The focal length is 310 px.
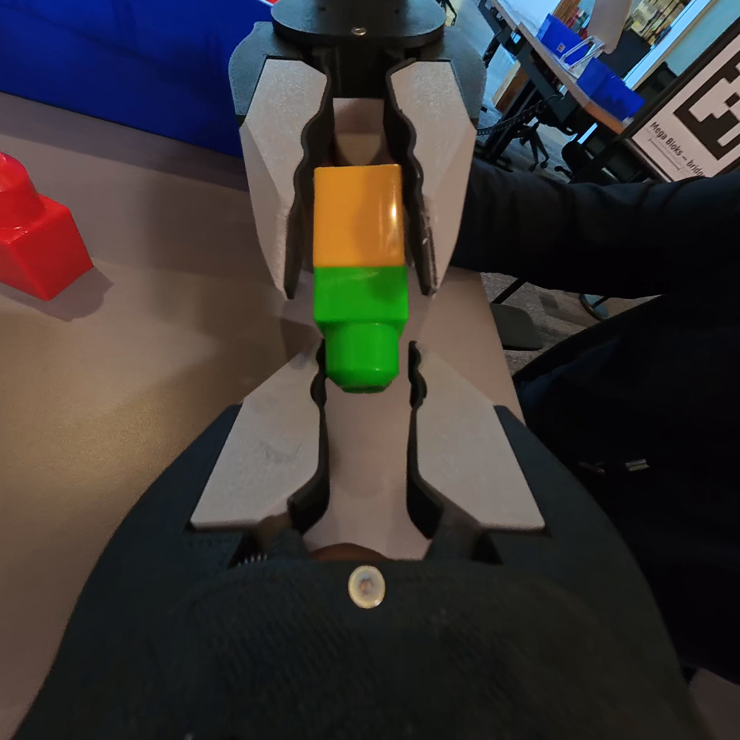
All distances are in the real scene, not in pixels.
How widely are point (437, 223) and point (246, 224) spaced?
0.20 metres

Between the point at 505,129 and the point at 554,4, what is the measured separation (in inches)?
35.05

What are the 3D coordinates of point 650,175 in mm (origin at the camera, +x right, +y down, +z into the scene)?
(661, -458, 732)

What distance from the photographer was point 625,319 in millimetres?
415

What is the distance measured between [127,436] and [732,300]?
453mm

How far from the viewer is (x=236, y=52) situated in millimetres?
122

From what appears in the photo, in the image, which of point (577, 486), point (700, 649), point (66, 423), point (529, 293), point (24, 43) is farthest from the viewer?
point (529, 293)

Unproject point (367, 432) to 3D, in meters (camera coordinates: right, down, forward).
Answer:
(-0.002, 0.039, 0.195)

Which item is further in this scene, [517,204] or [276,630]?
[517,204]

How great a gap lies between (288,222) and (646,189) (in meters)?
0.41

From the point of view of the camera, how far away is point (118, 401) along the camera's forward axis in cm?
14.9

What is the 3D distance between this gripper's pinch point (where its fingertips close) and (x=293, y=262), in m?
0.07

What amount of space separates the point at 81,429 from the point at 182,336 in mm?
63

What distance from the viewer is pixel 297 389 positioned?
9.9cm

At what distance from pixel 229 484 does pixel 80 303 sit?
0.16 m

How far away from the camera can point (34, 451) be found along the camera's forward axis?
12.9 cm

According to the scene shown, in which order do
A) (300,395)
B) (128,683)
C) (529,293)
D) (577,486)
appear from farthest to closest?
(529,293), (300,395), (577,486), (128,683)

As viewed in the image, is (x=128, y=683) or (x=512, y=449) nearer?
(x=128, y=683)

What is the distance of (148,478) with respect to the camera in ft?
0.46

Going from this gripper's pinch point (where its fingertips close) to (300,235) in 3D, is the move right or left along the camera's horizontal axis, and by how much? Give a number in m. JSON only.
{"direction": "left", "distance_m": 0.021}

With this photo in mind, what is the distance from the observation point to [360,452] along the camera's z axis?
18.7 cm

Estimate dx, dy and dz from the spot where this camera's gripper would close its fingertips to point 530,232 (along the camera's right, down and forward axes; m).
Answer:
(0.168, -0.129, 0.172)

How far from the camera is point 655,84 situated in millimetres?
2041

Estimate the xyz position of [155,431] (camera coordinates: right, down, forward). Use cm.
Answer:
(-10.3, 3.0, 15.0)

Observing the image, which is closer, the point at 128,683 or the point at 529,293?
the point at 128,683

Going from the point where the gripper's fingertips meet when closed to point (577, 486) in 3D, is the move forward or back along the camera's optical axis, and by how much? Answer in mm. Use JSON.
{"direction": "back", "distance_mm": 83}

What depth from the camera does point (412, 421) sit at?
0.296 ft
